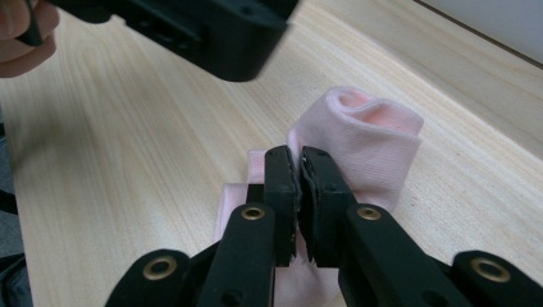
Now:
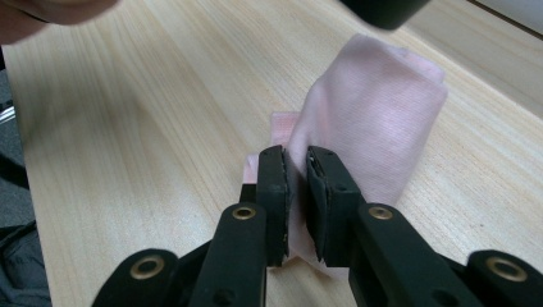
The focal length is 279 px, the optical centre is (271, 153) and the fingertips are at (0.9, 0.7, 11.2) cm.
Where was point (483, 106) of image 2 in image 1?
[461, 133]
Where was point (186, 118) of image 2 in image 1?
[167, 153]
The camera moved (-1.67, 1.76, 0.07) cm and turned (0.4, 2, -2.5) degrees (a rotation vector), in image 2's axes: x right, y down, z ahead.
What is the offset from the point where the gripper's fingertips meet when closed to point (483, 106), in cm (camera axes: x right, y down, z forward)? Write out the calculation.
In image 1: (461, 133)
Lens distortion: small
Corrected for the turn = (461, 133) rotated by (-0.4, -2, 2.5) degrees = (448, 143)
Disparity in y = 143 - 106 = 37 px
Pixels from centre = 143 - 153 = -10 px
Depth = (focal length * move down - pixels from centre * move ahead) / disparity = (279 * 1.76 - (-10) * 0.07) / 37 = (491.04 - (-0.7)) / 37 = 491.74 / 37 = 13.3 cm
Right of the camera = (x - centre x) * depth / focal length = (483 - 271) * 13.3 / 279 = 10.1 cm
Down from the camera = (y - centre y) * depth / focal length = (106 - 153) * 13.3 / 279 = -2.2 cm
Offset = (right, down, depth) - fingertips = (10.1, -2.2, 13.3) - (0.9, 0.7, 11.2) = (9.2, -2.9, 2.1) cm
If I closed now, would that point be between the fingertips? no
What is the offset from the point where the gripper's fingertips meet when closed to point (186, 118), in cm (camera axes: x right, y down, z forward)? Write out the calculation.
In image 1: (167, 153)
Lens distortion: small
Corrected for the turn = (167, 153) rotated by (-0.4, -2, 2.5) degrees = (156, 150)
Disparity in y = 150 - 118 = 32 px
Pixels from centre = 150 - 153 = -3 px
Depth = (focal length * move down - pixels from centre * move ahead) / disparity = (279 * 1.76 - (-3) * 0.07) / 32 = (491.04 - (-0.21)) / 32 = 491.25 / 32 = 15.4 cm
Right of the camera = (x - centre x) * depth / focal length = (186 - 271) * 15.4 / 279 = -4.7 cm
Down from the camera = (y - centre y) * depth / focal length = (118 - 153) * 15.4 / 279 = -1.9 cm
Offset = (right, down, depth) - fingertips = (-4.7, -1.9, 15.4) - (0.9, 0.7, 11.2) = (-5.6, -2.6, 4.2) cm
If I closed now, would that point be between the fingertips? no
